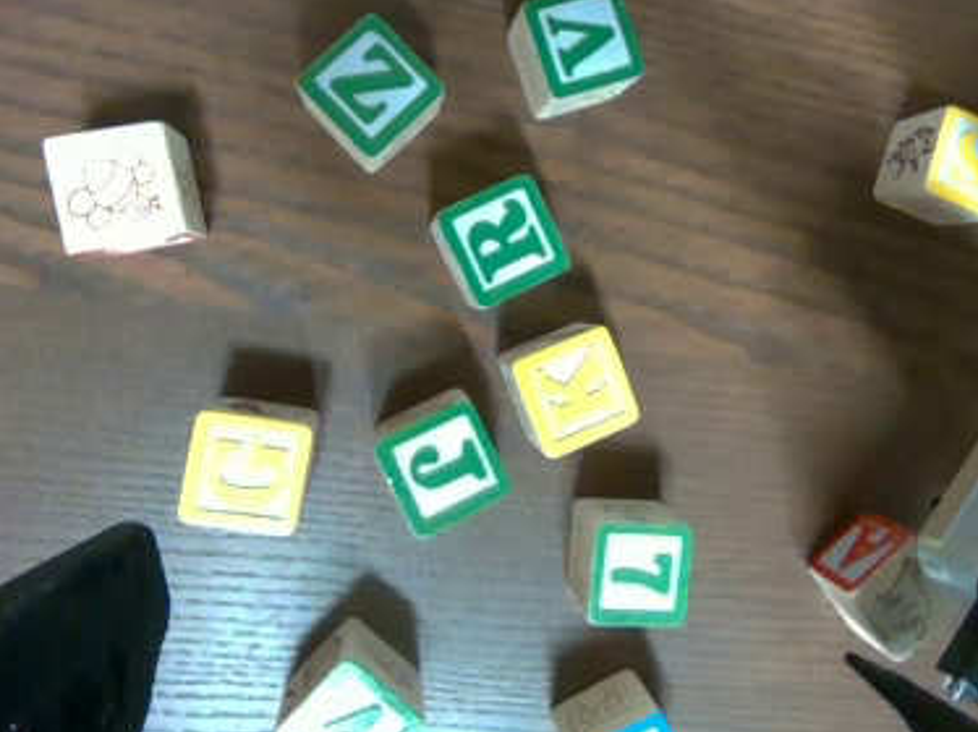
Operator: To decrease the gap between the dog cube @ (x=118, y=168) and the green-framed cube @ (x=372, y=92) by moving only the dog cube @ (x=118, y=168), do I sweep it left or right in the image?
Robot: right
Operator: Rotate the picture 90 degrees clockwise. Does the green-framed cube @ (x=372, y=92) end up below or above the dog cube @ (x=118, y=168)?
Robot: below
